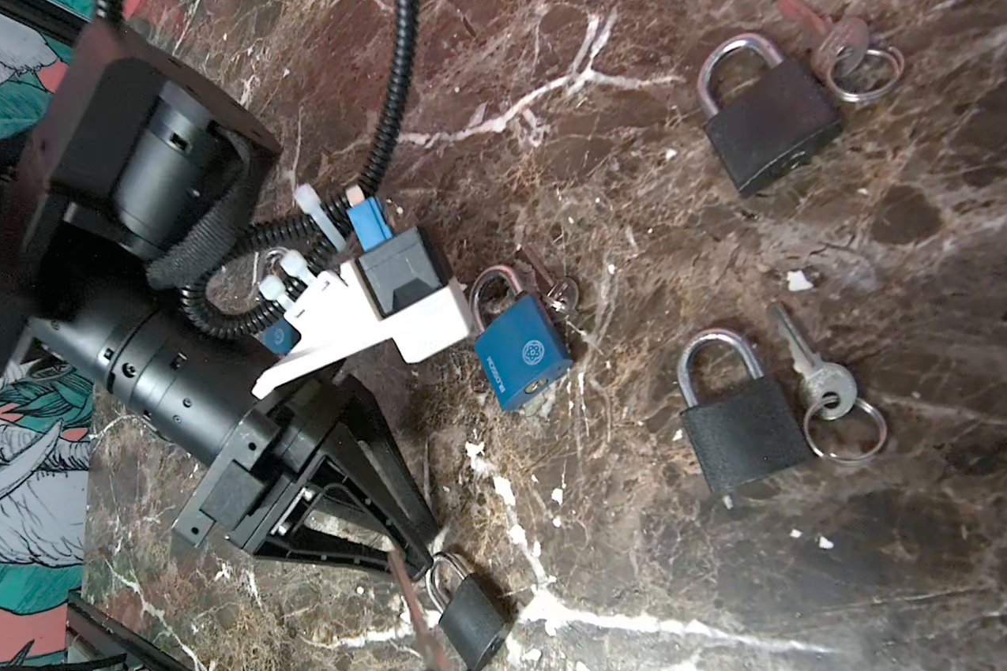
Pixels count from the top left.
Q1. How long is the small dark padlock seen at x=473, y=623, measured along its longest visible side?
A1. 5.6 cm

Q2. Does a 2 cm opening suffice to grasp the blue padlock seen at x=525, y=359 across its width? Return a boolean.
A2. False

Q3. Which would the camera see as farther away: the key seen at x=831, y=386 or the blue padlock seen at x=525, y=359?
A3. The blue padlock

